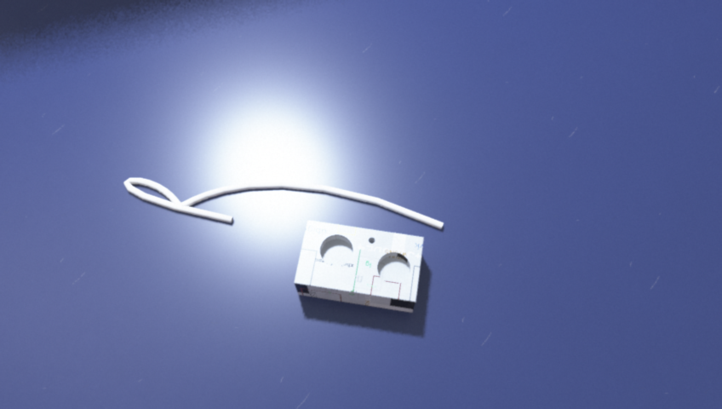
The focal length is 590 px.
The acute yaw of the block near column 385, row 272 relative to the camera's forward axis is 81 degrees.
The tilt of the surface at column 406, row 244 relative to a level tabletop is 0 degrees.
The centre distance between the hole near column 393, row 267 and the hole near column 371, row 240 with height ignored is 29 millimetres.
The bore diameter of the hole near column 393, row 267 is 27 millimetres.
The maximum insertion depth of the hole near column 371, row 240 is 8 millimetres.
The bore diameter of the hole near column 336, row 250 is 27 millimetres.
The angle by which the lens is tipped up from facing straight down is 24 degrees.
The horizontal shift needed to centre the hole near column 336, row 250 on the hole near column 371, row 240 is 30 millimetres.
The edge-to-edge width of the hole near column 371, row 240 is 6 millimetres.
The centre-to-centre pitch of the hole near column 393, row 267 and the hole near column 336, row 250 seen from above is 48 millimetres.
